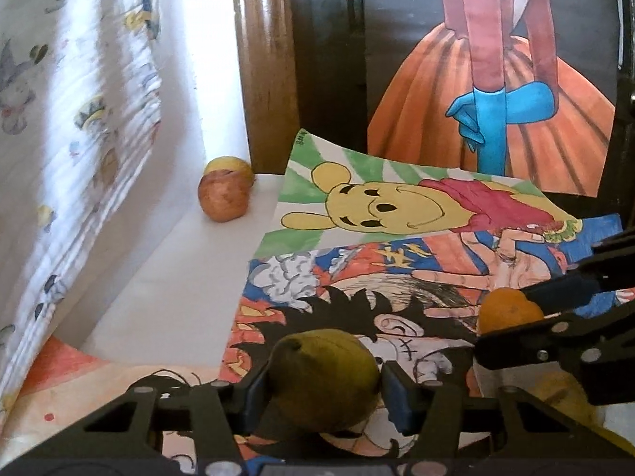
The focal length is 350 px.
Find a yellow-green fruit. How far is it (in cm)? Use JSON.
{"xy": [324, 379], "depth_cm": 13.1}
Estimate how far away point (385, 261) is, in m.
0.290
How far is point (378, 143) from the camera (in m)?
0.664
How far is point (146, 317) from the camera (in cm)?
26.3
